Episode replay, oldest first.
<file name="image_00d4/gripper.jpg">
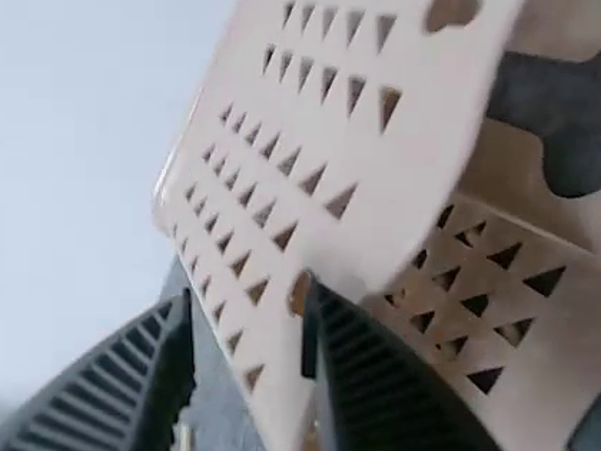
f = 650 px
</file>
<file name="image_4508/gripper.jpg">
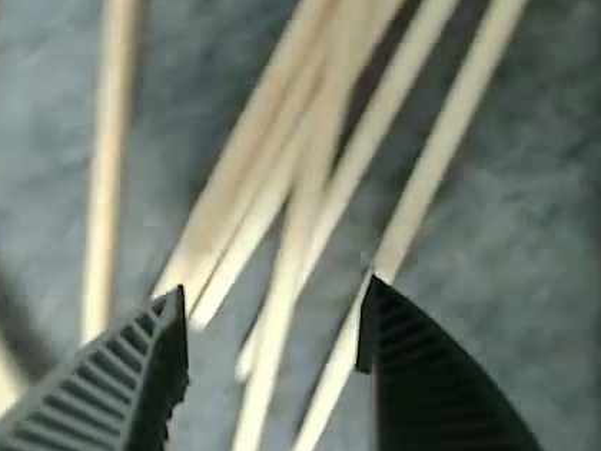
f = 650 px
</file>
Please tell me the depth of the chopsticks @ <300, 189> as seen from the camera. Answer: From where the picture was taken, the chopsticks @ <300, 189> is about 5.4 in away.
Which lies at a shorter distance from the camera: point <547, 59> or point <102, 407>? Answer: Comparing point <547, 59> with point <102, 407>, the nearer to the camera is point <102, 407>.
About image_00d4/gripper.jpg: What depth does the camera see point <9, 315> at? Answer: The distance from the camera to point <9, 315> is 21.6 in.
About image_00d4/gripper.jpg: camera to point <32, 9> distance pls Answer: Along the camera's viewing axis, point <32, 9> is 17.8 in out.
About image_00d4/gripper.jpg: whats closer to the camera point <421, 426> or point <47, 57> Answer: Weighing point <421, 426> against point <47, 57> for camera distance, the nearer is point <421, 426>.
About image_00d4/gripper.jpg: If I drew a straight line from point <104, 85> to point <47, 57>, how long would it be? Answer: From point <104, 85> to point <47, 57> it is 1.8 in.
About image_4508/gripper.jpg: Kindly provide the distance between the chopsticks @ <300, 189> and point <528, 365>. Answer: The chopsticks @ <300, 189> and point <528, 365> are 2.5 in apart.
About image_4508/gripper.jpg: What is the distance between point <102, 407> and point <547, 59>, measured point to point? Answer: Point <547, 59> lies at a distance from point <102, 407> of about 4.0 in.
